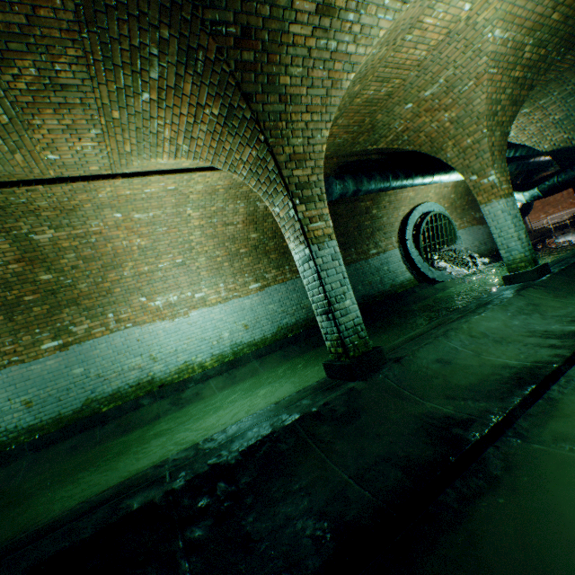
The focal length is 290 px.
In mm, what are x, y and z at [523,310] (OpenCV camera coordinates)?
(3858, 375, 4703)

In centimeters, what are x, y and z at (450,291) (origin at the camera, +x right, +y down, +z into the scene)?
(611, 15, 1078)

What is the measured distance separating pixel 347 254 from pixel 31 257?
342 inches

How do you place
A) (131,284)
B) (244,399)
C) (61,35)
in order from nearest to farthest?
(61,35) < (244,399) < (131,284)

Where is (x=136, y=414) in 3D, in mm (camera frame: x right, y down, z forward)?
(-3441, 2890, 6535)

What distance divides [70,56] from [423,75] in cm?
542

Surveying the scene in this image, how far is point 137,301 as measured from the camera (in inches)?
284

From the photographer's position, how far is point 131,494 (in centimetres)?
260

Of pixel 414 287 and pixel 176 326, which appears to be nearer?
pixel 176 326

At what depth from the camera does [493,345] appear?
3879mm

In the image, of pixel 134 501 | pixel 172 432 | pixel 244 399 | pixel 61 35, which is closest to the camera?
pixel 134 501

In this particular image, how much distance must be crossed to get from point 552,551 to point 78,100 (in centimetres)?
576

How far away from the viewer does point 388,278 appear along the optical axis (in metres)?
11.0

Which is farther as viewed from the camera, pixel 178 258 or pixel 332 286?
pixel 178 258

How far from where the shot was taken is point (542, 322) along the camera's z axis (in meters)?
4.24

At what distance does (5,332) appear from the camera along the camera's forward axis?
19.9 ft

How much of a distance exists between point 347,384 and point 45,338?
6.71 meters

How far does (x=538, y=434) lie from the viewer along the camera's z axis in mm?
2320

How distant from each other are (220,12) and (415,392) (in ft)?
14.2

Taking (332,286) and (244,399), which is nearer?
(332,286)

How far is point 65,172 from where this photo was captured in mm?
4695

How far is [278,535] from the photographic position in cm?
198

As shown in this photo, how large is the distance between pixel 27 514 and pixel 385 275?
1086 cm
